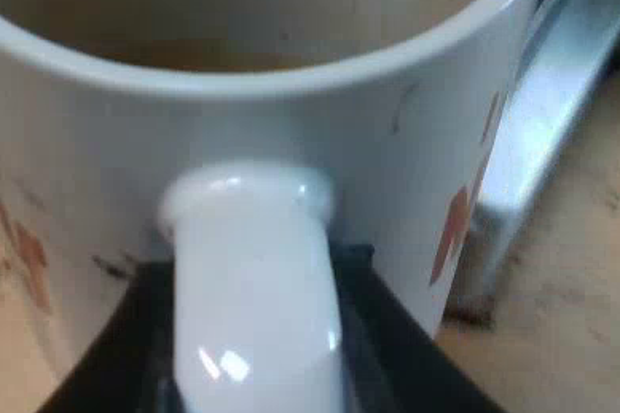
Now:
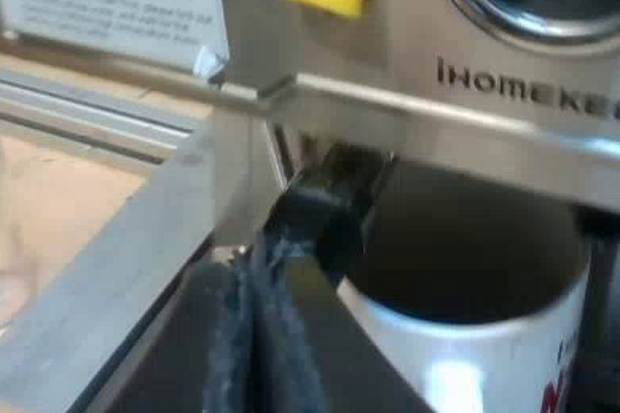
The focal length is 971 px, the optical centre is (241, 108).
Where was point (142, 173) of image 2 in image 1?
out of view
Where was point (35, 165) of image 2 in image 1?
out of view
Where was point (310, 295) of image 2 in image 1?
on the gripper
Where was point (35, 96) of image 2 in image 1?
out of view
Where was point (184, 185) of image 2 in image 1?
out of view
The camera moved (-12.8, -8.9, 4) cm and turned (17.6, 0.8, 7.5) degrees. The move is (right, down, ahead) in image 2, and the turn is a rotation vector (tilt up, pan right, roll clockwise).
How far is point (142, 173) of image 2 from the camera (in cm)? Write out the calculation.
In image 1: out of view, so can't triangulate
Depth by eye ~ 59.2 cm
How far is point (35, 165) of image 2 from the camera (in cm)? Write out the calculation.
In image 1: out of view, so can't triangulate
Depth by eye ~ 60.7 cm
